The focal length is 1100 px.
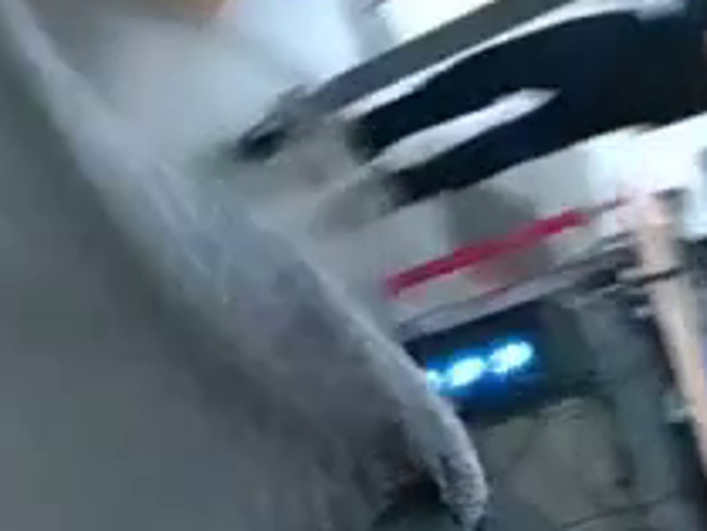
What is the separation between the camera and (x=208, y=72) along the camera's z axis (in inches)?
105.37

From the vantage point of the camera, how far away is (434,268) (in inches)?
131.43

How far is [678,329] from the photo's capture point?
3013 millimetres

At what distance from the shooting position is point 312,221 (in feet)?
9.60

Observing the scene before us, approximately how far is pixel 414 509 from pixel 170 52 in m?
2.55

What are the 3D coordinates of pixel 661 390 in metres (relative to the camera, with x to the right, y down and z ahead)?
(0.901, 0.369, 3.208)

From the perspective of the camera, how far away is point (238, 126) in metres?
2.73

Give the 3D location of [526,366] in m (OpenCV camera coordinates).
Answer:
(0.461, 0.274, 2.935)

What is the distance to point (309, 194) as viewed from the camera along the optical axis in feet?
9.65

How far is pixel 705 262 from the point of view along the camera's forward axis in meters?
3.33

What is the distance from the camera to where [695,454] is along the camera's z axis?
10.470 feet
